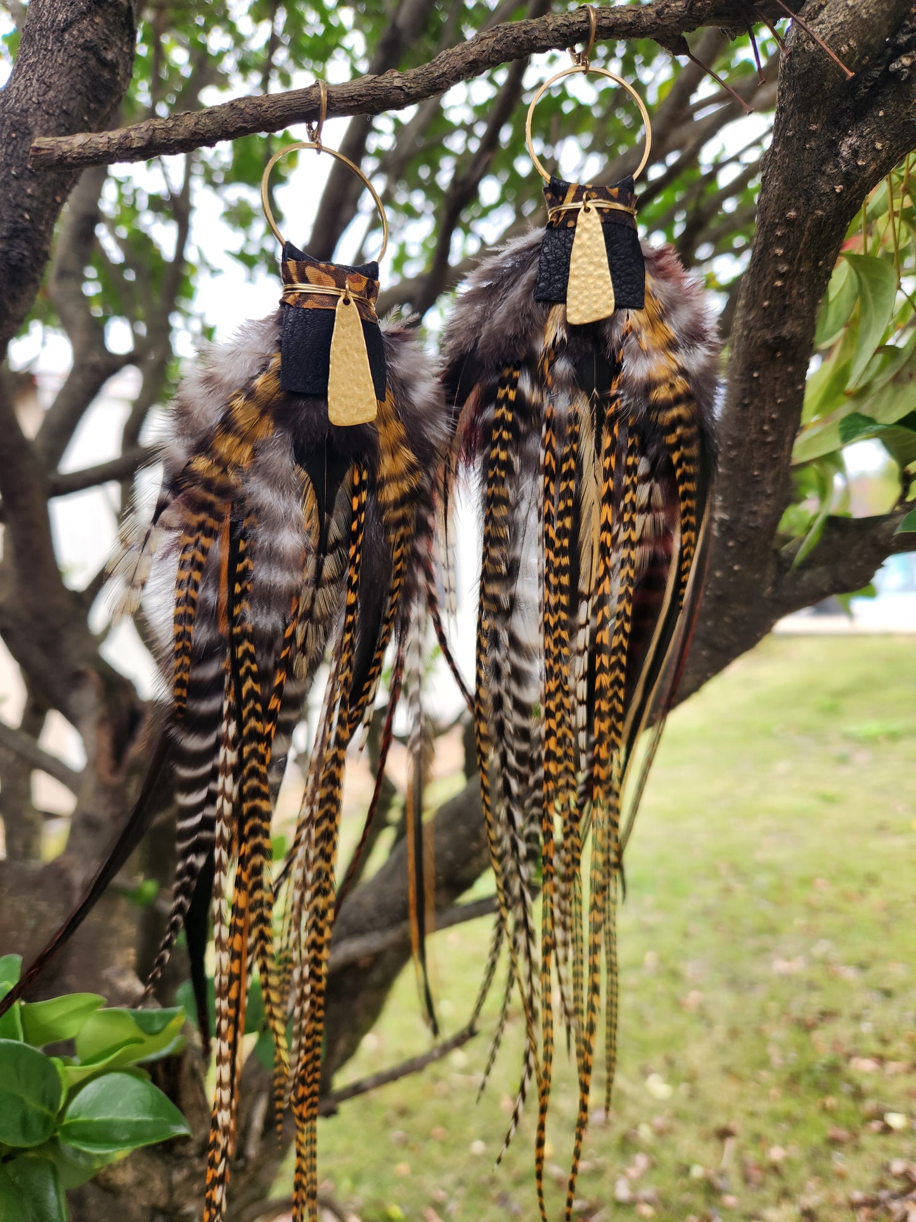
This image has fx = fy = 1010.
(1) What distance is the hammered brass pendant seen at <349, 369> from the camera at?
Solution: 223 mm.
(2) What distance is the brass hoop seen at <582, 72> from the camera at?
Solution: 235 mm.
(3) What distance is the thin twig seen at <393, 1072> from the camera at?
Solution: 385 mm.
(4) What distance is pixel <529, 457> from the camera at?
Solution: 245 mm.
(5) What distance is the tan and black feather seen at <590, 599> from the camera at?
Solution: 243 mm.
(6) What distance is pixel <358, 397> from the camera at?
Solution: 222 mm.
